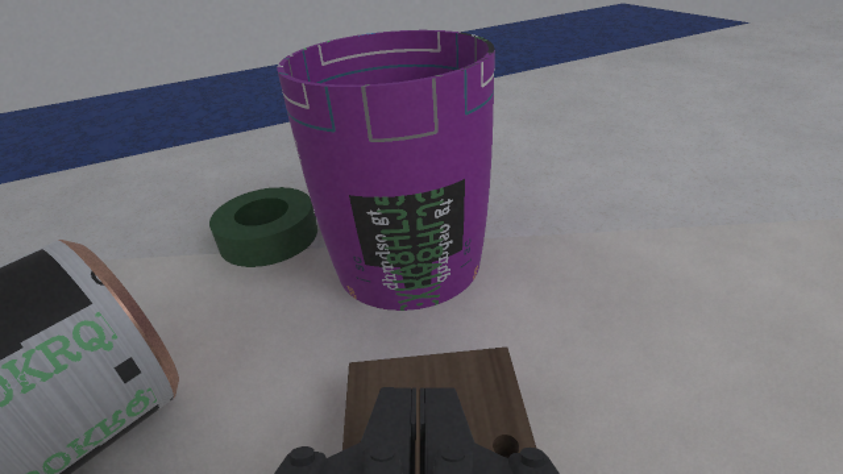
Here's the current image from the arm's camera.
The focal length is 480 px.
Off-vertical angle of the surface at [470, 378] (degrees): 90
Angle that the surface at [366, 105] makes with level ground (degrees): 90
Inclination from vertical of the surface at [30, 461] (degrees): 4
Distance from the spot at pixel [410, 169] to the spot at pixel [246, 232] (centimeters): 12.8
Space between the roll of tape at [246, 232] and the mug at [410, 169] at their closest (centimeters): 2.2
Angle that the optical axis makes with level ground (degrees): 34
